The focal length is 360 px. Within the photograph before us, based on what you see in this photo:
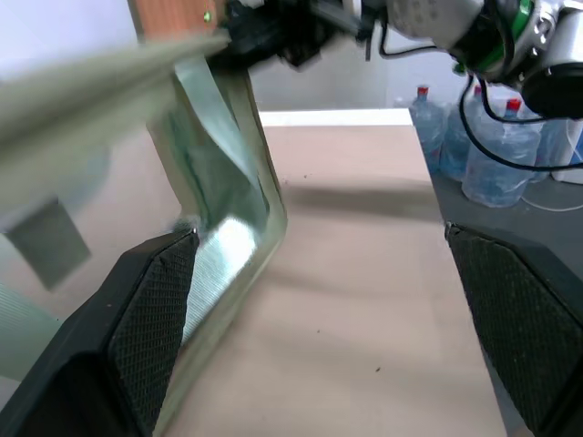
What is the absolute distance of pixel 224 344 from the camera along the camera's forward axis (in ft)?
0.829

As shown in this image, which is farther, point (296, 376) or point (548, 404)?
point (296, 376)

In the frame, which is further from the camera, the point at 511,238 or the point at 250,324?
the point at 250,324

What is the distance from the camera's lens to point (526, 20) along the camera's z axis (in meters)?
0.269

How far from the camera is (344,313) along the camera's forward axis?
0.269 meters

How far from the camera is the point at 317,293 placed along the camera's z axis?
11.33 inches

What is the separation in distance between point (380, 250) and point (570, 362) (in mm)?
272

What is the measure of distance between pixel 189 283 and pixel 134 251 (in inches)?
0.73

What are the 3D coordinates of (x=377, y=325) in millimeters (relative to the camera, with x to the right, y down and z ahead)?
(63, 77, 257)

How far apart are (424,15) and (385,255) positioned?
0.200m

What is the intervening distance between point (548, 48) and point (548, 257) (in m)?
0.300

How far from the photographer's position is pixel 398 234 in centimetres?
34.8

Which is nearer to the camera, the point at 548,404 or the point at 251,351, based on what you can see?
the point at 548,404

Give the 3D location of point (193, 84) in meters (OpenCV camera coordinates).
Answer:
(-0.054, -0.075, 0.199)

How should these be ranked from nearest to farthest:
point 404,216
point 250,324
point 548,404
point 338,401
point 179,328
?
point 548,404, point 179,328, point 338,401, point 250,324, point 404,216

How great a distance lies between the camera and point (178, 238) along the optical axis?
90 millimetres

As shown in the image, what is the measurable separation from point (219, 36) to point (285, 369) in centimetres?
21.8

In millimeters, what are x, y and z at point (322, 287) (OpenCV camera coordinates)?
(26, 56, 293)

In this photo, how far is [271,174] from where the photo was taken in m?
0.286

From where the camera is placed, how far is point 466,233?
9.0 cm

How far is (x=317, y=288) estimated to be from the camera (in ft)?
0.960

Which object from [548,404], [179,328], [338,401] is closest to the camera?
[548,404]

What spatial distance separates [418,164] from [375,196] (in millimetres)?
106
